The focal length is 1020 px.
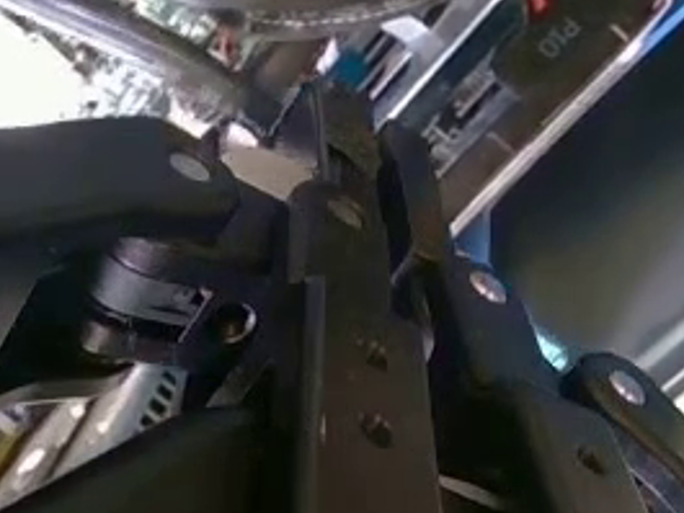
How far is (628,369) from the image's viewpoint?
118 millimetres

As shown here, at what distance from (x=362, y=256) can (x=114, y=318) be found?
0.026 metres

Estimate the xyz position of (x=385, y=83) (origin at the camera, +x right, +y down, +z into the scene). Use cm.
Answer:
(1.0, -3.8, 22.4)

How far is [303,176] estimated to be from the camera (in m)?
0.127

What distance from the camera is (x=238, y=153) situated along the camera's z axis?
0.411 ft

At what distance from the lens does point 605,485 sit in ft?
0.294

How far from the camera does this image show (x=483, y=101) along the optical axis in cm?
17.4

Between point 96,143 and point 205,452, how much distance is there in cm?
3.7

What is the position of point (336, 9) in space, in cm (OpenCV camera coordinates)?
(-0.1, -3.5, 14.1)

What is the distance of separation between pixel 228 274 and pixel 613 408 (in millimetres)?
43

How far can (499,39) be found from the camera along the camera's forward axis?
17.2cm

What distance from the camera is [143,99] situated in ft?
1.058

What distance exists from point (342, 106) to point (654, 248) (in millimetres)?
108

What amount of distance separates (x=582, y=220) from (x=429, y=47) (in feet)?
0.265

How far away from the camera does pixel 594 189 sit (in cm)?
26.2

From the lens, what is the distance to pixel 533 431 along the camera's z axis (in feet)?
0.305

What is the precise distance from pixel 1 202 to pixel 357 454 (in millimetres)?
38

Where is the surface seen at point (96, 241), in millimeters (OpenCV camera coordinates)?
(-23, -2, 97)
